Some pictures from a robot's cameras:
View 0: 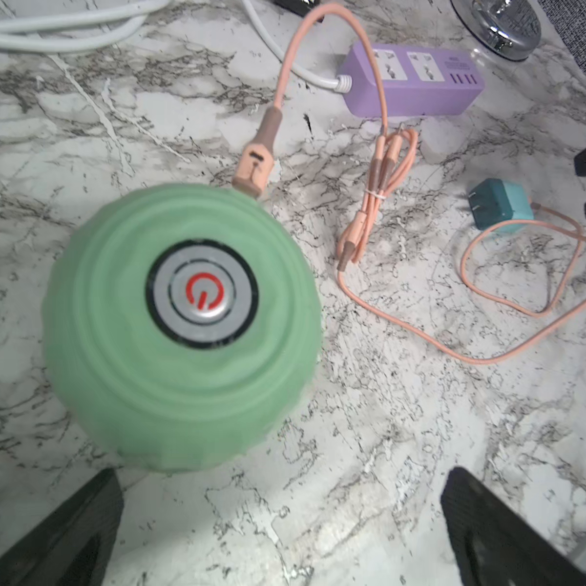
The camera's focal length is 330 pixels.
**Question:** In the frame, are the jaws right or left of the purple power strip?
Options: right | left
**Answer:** left

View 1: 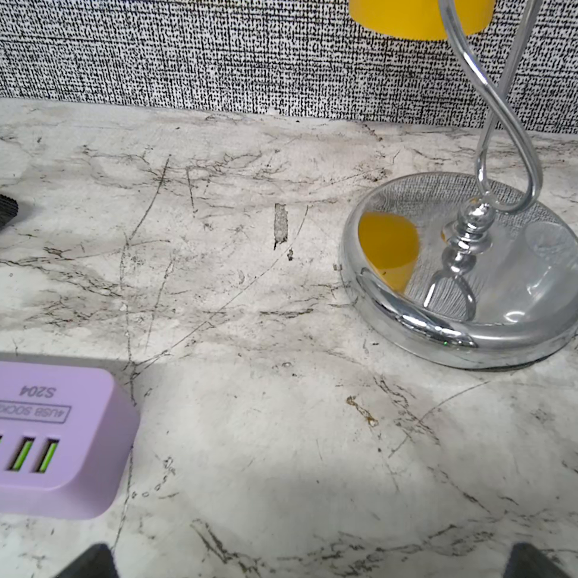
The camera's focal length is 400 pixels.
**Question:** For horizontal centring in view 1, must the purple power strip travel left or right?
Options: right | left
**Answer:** right

